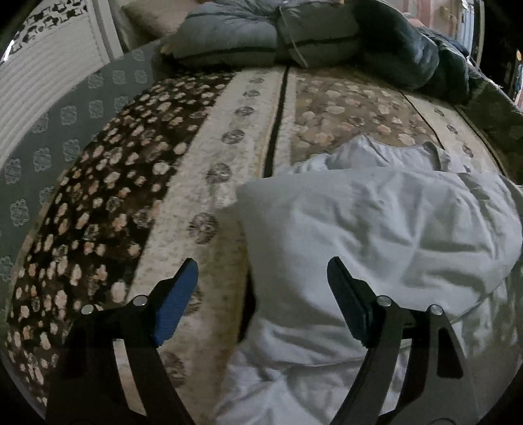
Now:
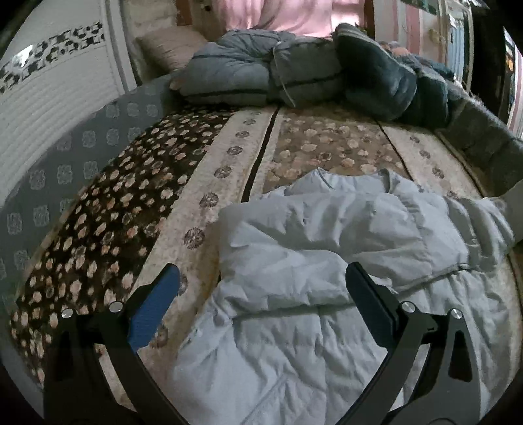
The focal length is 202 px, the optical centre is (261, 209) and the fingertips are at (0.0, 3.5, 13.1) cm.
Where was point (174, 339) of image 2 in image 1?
[197, 378]
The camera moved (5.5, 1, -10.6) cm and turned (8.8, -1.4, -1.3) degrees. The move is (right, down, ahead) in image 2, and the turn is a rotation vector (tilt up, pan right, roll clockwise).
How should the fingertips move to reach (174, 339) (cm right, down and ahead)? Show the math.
In image 1: (197, 378)
Lens distortion: too large to triangulate
Depth by eye: about 23.7 cm
Right of the camera: about -13.1 cm
Down from the camera: about 19.6 cm
From the fingertips = (right, down, depth) - fingertips = (-13.1, 19.6, 23.7) - (0.0, 3.5, 13.1) = (-13.1, 16.1, 10.6) cm
Between the fingers? no
